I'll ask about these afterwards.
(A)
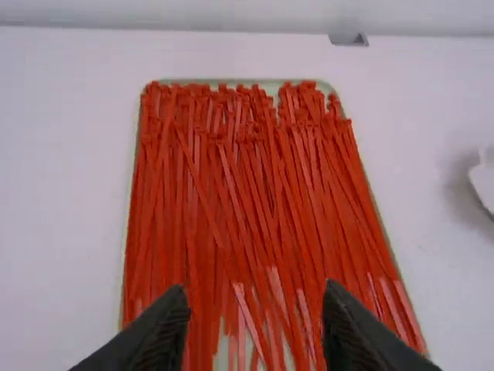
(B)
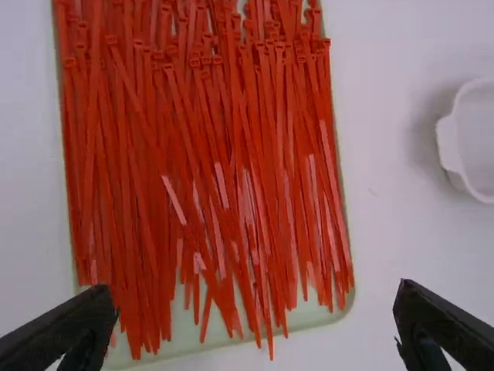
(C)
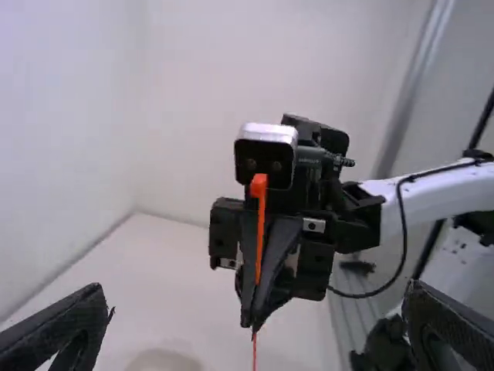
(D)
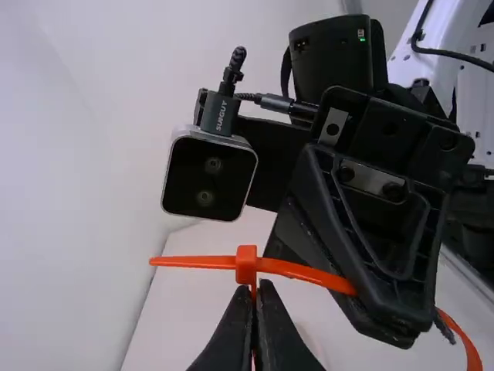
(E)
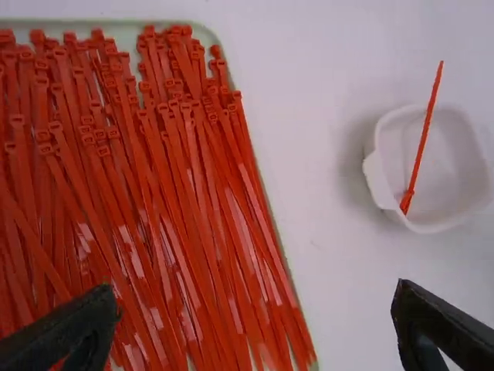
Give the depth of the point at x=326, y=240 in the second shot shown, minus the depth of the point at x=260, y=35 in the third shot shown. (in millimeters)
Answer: -573 millimeters.
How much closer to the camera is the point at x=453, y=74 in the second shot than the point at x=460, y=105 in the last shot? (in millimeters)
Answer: 86 millimeters.
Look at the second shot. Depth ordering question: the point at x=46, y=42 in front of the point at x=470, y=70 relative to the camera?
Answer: Yep.
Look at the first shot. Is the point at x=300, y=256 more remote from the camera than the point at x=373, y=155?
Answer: Nope.
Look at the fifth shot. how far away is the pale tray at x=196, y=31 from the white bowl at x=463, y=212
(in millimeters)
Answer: Approximately 368 millimeters.
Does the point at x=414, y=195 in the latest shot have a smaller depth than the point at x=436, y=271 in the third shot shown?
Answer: Yep.
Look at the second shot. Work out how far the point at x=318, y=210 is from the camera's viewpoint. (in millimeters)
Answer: Approximately 314 millimeters.
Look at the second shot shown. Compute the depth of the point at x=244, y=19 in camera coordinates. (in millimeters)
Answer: Approximately 302 millimeters.
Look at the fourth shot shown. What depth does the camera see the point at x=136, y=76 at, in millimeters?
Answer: Approximately 875 millimeters.
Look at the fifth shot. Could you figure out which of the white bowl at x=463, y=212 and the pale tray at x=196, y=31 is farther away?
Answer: The white bowl.
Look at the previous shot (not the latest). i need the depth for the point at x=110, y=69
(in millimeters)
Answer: Approximately 865 millimeters.
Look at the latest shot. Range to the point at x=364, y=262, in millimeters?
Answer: Approximately 335 millimeters.
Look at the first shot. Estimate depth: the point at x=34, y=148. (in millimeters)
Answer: Approximately 333 millimeters.
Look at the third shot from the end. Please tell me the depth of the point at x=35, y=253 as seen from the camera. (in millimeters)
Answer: Approximately 638 millimeters.
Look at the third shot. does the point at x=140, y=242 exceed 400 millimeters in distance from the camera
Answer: Yep.
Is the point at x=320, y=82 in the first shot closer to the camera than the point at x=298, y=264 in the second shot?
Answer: Nope.
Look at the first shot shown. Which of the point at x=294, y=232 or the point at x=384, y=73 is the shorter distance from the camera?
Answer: The point at x=294, y=232.
